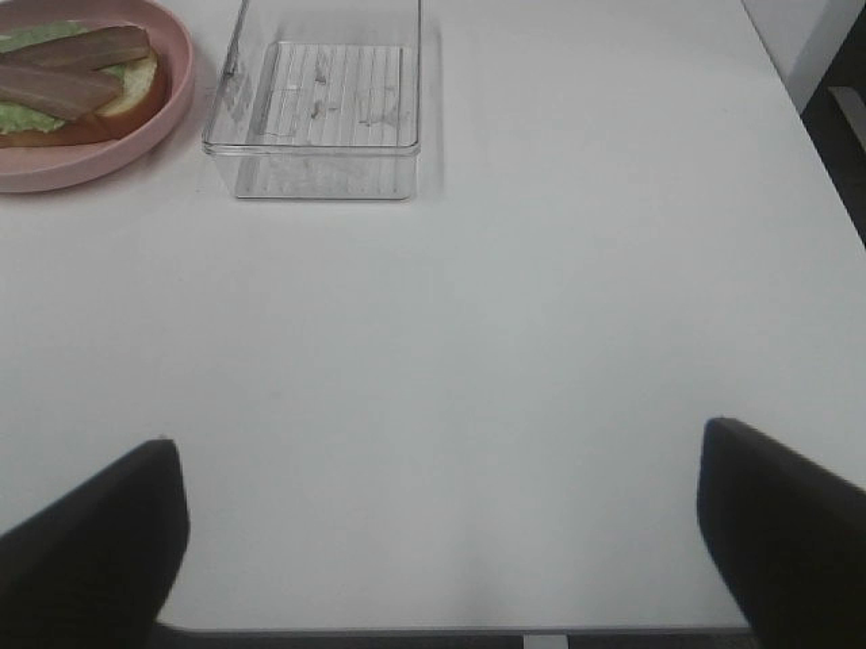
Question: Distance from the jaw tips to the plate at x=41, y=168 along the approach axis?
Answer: 32.8 centimetres

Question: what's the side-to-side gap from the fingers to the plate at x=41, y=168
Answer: 23.6 centimetres to the left

